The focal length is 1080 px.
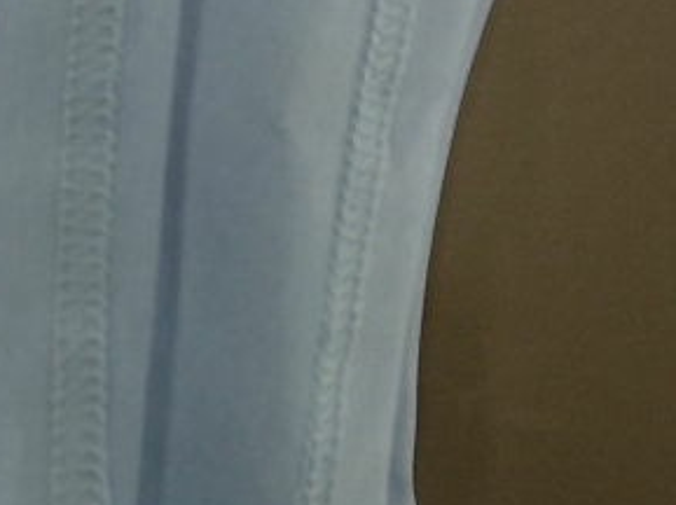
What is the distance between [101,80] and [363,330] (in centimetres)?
5.6

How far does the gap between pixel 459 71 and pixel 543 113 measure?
0.058 feet

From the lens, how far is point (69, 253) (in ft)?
0.511

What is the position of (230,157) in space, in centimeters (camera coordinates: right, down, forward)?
(-1.6, -1.4, 16.4)

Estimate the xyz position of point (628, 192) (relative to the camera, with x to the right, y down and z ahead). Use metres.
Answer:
(0.049, -0.011, 0.192)

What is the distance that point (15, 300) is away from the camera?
0.153 m

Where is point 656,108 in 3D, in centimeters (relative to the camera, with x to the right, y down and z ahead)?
(5.4, -2.5, 19.3)

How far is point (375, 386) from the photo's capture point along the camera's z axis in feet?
0.571

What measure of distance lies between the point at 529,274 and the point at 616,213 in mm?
19

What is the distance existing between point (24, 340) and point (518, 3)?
0.319 feet

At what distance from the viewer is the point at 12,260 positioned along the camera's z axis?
0.501 ft

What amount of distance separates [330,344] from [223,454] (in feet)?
0.077

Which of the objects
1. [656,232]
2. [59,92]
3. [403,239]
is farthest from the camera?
[656,232]

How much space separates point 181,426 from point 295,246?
32mm

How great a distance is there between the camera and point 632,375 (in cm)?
19.5

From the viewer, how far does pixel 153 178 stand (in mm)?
160

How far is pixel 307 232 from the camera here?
6.62 inches

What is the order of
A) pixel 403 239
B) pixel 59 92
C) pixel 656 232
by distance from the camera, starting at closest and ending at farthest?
pixel 59 92 → pixel 403 239 → pixel 656 232

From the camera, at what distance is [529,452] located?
189 mm

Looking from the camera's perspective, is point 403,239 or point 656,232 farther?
point 656,232

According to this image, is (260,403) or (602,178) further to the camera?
(602,178)

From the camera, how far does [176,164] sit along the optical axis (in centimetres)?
16.1

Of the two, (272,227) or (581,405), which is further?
(581,405)
